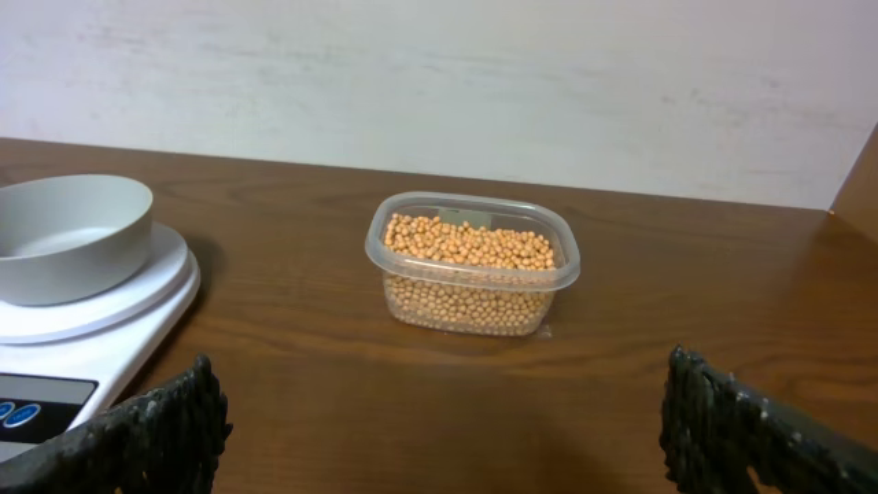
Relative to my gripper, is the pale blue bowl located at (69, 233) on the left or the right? Left.
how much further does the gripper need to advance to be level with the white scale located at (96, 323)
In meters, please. Roughly 0.163 meters.
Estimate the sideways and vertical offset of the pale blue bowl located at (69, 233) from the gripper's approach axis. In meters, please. Left: 0.287 meters; down: 0.064 meters.
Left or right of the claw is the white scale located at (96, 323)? Left.
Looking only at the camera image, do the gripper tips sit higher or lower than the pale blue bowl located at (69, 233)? Lower.
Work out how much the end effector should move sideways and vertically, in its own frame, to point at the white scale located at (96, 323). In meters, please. Left: 0.218 meters; down: 0.092 meters.
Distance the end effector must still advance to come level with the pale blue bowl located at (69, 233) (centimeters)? Roughly 24.3 centimeters.
